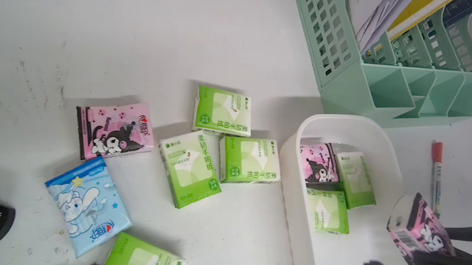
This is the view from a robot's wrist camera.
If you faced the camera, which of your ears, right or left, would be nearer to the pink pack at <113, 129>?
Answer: Right.
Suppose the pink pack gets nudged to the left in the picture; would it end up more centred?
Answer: No.
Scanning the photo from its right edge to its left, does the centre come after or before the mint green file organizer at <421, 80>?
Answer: After.
